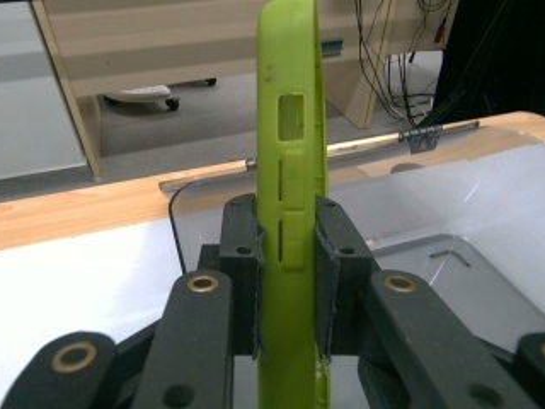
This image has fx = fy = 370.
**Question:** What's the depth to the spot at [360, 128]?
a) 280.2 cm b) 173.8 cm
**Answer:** b

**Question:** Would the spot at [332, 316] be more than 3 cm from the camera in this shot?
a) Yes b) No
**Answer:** a

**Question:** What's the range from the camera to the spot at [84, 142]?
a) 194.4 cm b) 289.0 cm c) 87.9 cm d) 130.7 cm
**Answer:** d

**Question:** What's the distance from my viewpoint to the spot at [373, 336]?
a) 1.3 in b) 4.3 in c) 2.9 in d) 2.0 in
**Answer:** c

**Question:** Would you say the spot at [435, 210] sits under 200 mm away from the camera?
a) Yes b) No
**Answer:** b

